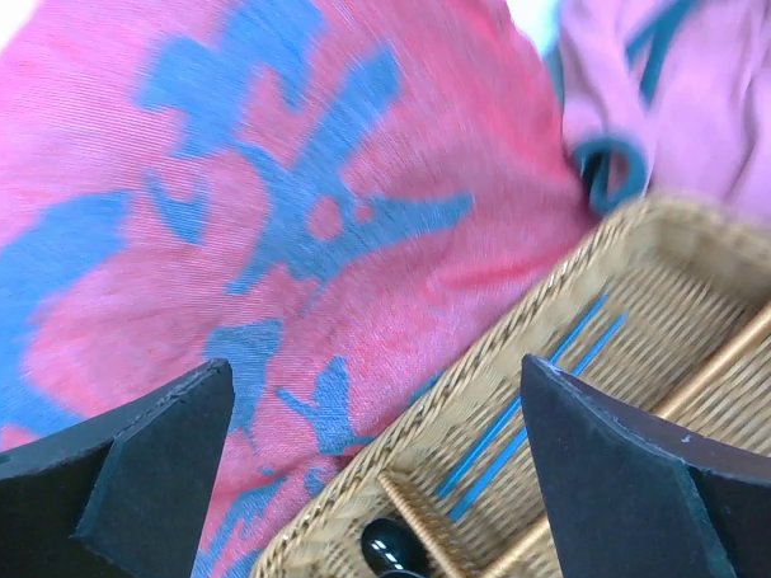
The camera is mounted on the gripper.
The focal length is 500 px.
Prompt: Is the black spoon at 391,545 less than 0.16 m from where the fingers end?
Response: No

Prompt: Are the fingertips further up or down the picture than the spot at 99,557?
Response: Up

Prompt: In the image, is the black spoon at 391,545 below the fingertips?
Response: Yes

